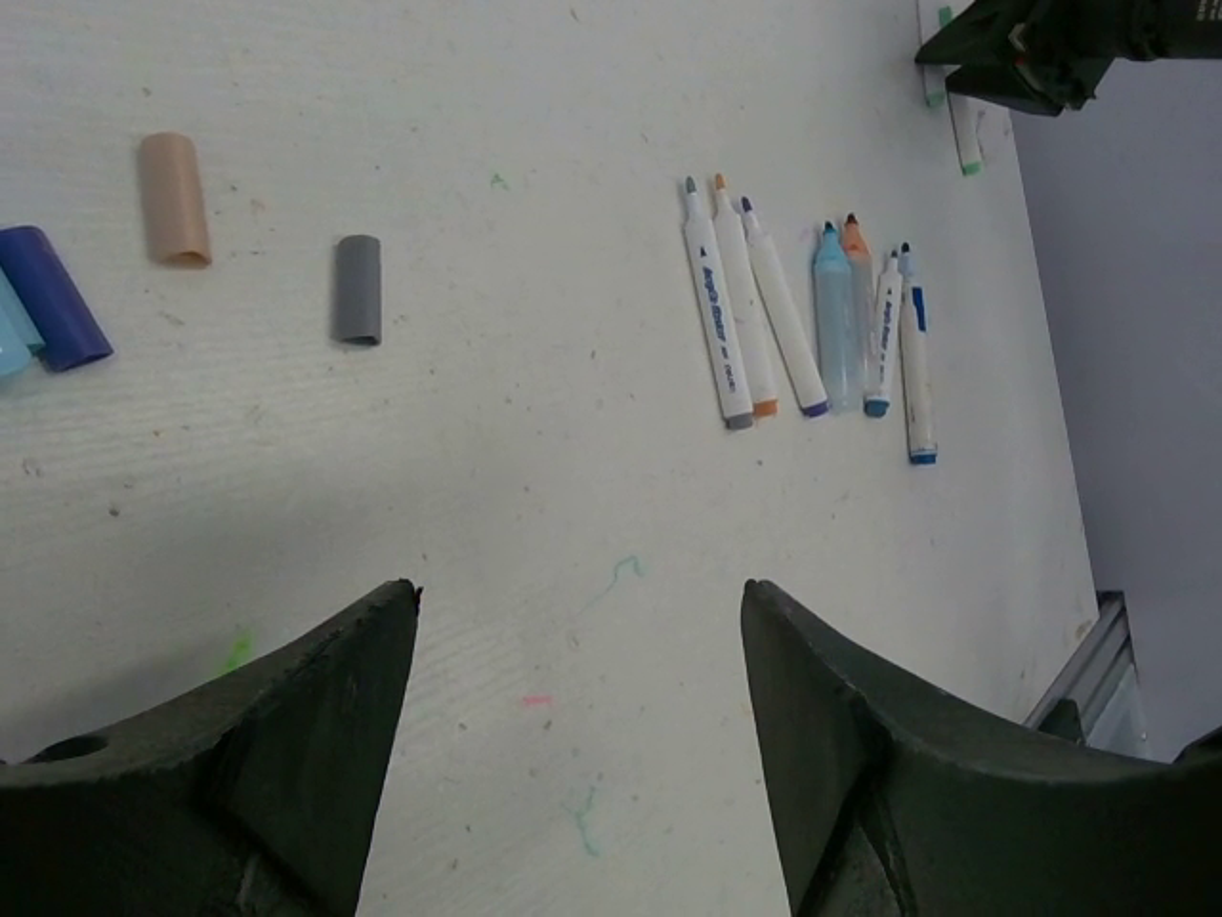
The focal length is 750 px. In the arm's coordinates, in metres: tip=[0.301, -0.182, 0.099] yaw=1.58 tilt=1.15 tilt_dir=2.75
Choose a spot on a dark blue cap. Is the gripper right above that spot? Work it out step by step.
Dark blue cap: at (35, 272)
Where the gripper would land: (383, 584)
Gap right in the picture ≈ -0.088 m
Gap up in the picture ≈ 0.066 m
Picture right, in the arm's axes = (cos(yaw), sin(yaw)) = (cos(1.58), sin(1.58)) = (-0.009, 1.000)
Picture up, in the arm's axes = (-sin(yaw), cos(yaw)) = (-1.000, -0.009)
Move = gap right · picture right + gap up · picture up = -0.088 · (-0.009, 1.000) + 0.066 · (-1.000, -0.009) = (-0.065, -0.089) m
New position = tip + move = (0.301, -0.182) + (-0.065, -0.089) = (0.236, -0.271) m
Length of the move = √((-0.065)² + (-0.089)²) = 0.110 m
Lined up (within 0.02 m)? 0.110 ≥ 0.02, so no
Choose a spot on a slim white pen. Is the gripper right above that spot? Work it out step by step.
Slim white pen: at (697, 230)
Where the gripper would land: (383, 584)
Gap right in the picture ≈ 0.131 m
Gap up in the picture ≈ 0.151 m
Picture right, in the arm's axes = (cos(yaw), sin(yaw)) = (cos(1.58), sin(1.58)) = (-0.009, 1.000)
Picture up, in the arm's axes = (-sin(yaw), cos(yaw)) = (-1.000, -0.009)
Move = gap right · picture right + gap up · picture up = 0.131 · (-0.009, 1.000) + 0.151 · (-1.000, -0.009) = (-0.152, 0.130) m
New position = tip + move = (0.301, -0.182) + (-0.152, 0.130) = (0.149, -0.052) m
Length of the move = √((-0.152)² + 0.130²) = 0.200 m
Lined up (within 0.02 m)? 0.200 ≥ 0.02, so no
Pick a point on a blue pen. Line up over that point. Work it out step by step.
Blue pen: at (833, 272)
Where the gripper would land: (383, 584)
Gap right in the picture ≈ 0.231 m
Gap up in the picture ≈ 0.160 m
Picture right, in the arm's axes = (cos(yaw), sin(yaw)) = (cos(1.58), sin(1.58)) = (-0.009, 1.000)
Picture up, in the arm's axes = (-sin(yaw), cos(yaw)) = (-1.000, -0.009)
Move = gap right · picture right + gap up · picture up = 0.231 · (-0.009, 1.000) + 0.160 · (-1.000, -0.009) = (-0.162, 0.230) m
New position = tip + move = (0.301, -0.182) + (-0.162, 0.230) = (0.139, 0.048) m
Length of the move = √((-0.162)² + 0.230²) = 0.281 m
Lined up already (within 0.02 m)? 0.281 ≥ 0.02, so no
